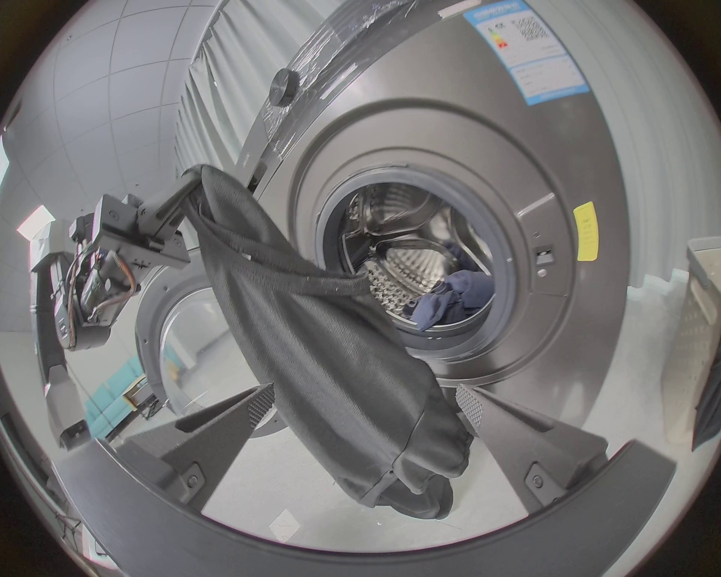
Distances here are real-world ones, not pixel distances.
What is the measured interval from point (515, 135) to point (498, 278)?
14.4 centimetres

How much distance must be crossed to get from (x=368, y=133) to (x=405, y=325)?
349 mm

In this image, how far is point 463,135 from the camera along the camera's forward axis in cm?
14.0

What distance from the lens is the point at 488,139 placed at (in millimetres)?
129

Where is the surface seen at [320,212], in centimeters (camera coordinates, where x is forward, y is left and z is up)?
(29.3, 6.3, 11.9)

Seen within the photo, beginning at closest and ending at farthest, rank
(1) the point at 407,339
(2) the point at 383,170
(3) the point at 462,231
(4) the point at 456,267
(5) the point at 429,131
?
(5) the point at 429,131 < (2) the point at 383,170 < (1) the point at 407,339 < (3) the point at 462,231 < (4) the point at 456,267

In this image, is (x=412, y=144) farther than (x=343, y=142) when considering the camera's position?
No

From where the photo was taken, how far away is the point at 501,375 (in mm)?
244

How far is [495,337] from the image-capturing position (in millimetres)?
223

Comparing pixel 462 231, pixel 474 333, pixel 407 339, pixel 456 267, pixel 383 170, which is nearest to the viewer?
pixel 383 170

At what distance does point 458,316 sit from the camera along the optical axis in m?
0.403

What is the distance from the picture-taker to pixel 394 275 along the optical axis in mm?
657

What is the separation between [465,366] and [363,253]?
0.433 m

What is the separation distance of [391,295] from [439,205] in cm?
30.5

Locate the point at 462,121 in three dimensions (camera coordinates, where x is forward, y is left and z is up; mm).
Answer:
(132, -93, 153)

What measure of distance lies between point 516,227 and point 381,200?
1.459 feet

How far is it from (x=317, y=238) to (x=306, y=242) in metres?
0.044

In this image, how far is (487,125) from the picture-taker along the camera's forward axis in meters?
0.121

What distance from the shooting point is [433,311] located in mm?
384

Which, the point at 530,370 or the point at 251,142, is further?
the point at 251,142

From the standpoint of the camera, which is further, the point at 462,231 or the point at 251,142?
the point at 462,231

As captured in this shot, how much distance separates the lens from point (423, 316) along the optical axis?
391mm

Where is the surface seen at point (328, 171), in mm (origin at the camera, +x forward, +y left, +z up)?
(251, 47, 167)
